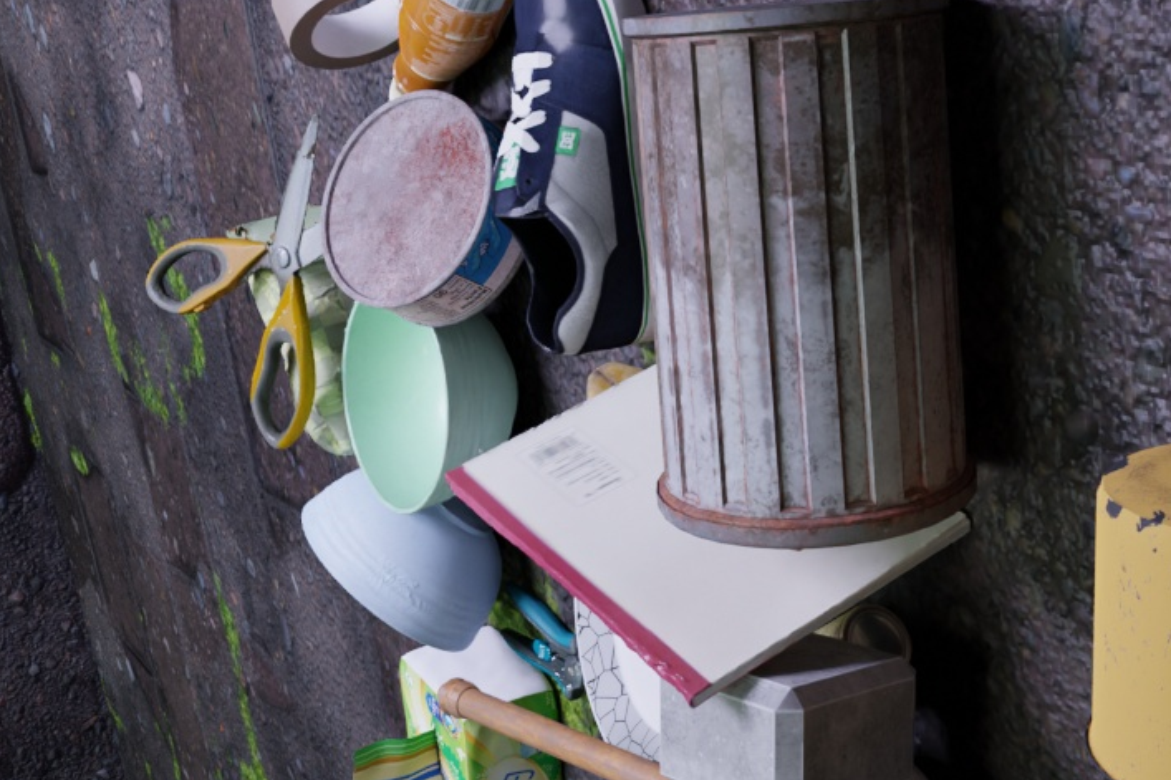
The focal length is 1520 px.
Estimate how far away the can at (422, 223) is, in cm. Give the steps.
Edge pixels: (422, 90), (422, 325)
Physical size across the view ≈ 13.8 cm
Apparent size = 325 - 90 = 235 px
Distance from the camera = focal length · physical size / apparent size = 1520 · 13.8 / 235 = 89.3 cm
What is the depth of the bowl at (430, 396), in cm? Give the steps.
Edge pixels: (401, 318), (403, 513)
Physical size across the view ≈ 12.6 cm
Apparent size = √((403 - 401)² + (513 - 318)²) = 195 px
Distance from the camera = focal length · physical size / apparent size = 1520 · 12.6 / 195 = 98.2 cm
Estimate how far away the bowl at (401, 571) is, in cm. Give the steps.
Edge pixels: (307, 501), (487, 620)
Physical size across the view ≈ 14.9 cm
Apparent size = √((487 - 307)² + (620 - 501)²) = 216 px
Distance from the camera = focal length · physical size / apparent size = 1520 · 14.9 / 216 = 104.9 cm
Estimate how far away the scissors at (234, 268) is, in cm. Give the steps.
Edge pixels: (303, 133), (303, 433)
Physical size across the view ≈ 19.9 cm
Apparent size = 433 - 133 = 300 px
Distance from the camera = focal length · physical size / apparent size = 1520 · 19.9 / 300 = 100.8 cm
